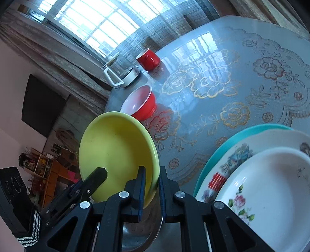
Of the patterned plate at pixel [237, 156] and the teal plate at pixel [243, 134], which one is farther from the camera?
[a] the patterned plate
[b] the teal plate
[b] the teal plate

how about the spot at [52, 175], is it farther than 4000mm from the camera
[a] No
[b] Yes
[a] No

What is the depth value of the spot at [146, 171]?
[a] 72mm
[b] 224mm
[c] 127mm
[c] 127mm

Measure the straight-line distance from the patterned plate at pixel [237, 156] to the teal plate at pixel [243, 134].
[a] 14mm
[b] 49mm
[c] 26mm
[b] 49mm

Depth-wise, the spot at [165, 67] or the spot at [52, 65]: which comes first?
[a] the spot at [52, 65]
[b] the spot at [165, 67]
[b] the spot at [165, 67]

